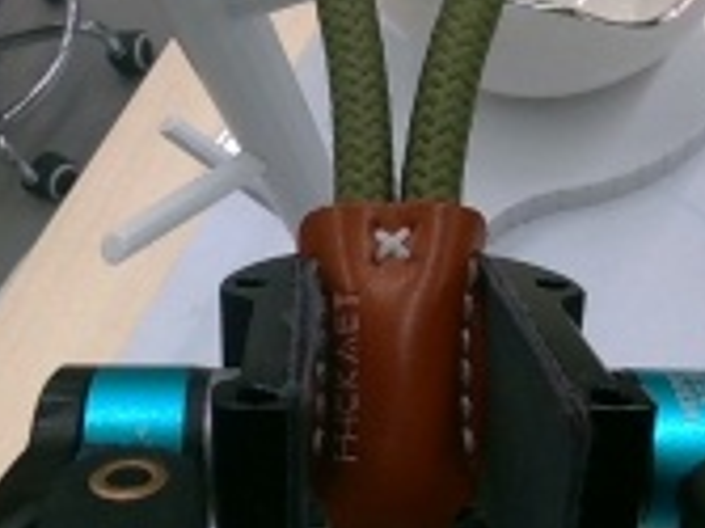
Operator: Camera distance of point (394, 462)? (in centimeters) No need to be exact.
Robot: 9
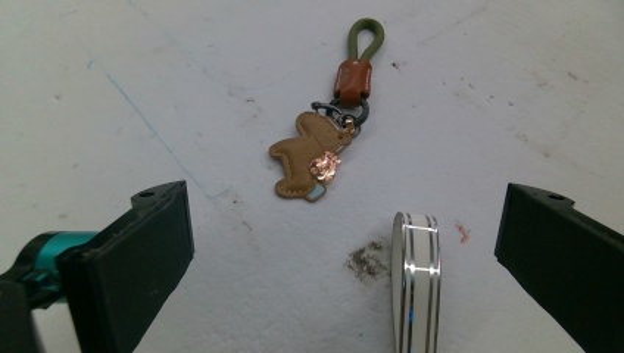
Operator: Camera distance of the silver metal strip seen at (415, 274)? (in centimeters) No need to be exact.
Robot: 14
